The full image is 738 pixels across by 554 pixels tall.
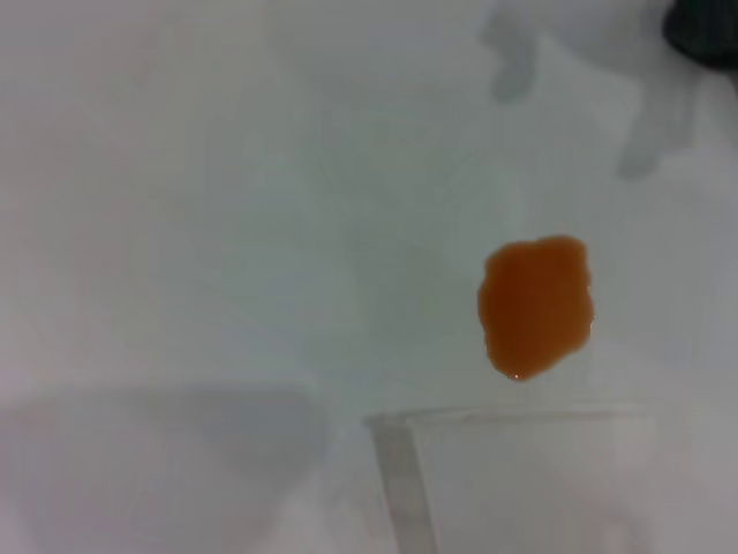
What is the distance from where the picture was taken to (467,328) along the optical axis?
25.8cm

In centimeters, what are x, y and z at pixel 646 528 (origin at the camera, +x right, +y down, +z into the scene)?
(9.6, 8.4, 24.0)

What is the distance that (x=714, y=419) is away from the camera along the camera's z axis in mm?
256

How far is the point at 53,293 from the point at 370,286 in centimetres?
11.1

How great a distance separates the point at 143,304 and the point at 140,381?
0.028 metres

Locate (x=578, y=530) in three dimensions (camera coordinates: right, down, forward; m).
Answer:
(0.072, 0.084, 0.237)

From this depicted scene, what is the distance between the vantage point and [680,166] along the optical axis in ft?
0.957

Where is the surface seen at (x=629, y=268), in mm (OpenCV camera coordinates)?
(103, -5, 273)

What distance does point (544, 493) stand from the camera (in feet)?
0.788

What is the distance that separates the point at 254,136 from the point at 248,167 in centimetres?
1.4

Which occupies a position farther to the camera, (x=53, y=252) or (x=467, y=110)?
(x=467, y=110)

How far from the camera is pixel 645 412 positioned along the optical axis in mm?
254

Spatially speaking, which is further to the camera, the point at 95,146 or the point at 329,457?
the point at 95,146

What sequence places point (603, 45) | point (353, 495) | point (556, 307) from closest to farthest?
1. point (353, 495)
2. point (556, 307)
3. point (603, 45)

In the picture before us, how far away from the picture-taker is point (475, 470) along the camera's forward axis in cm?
24.0

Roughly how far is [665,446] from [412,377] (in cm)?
9.2

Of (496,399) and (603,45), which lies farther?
(603,45)

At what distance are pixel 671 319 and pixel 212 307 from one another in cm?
17.1

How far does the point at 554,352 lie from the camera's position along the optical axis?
25.8cm

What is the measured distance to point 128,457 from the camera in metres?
0.231

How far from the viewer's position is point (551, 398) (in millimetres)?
252

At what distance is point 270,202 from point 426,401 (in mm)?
94

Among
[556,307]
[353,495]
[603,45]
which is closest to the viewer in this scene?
[353,495]
